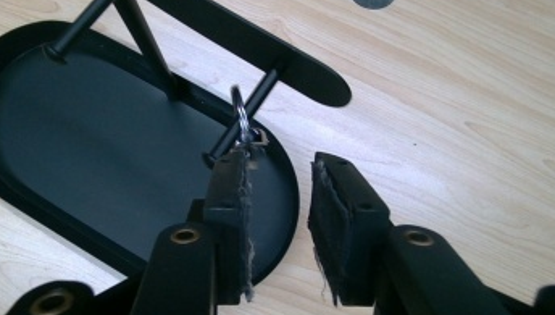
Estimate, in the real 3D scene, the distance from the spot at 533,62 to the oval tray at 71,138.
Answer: 0.425 meters
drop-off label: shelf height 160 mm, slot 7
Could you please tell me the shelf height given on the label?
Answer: The shelf height on the label is 160 mm.
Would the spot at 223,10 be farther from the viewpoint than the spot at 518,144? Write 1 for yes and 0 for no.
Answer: 0
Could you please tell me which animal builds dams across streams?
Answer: The beaver
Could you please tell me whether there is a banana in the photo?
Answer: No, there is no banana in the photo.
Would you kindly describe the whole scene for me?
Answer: A black stand with a rounded, tray-like base and slim bars rests on a light wood-grain surface. A small metal ring hangs from one of its pegs. Two dark gripper fingers with frayed inner pads reach in from the bottom of the view.
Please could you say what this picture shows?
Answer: It shows a gripper's two dark fingers close to a metal ring on the peg of a black stand, over a pale wood-look surface.
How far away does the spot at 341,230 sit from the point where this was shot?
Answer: 0.082 meters
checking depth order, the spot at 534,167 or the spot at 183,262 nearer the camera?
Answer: the spot at 183,262
